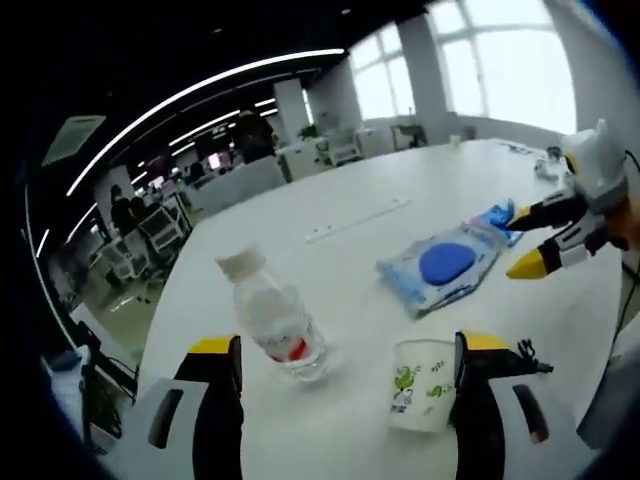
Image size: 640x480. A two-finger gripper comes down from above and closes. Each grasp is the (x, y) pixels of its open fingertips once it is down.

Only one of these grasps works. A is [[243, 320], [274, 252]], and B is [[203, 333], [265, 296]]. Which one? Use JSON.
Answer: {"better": "A", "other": "slips"}

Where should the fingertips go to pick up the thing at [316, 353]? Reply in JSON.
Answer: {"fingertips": [[213, 294], [292, 282]]}

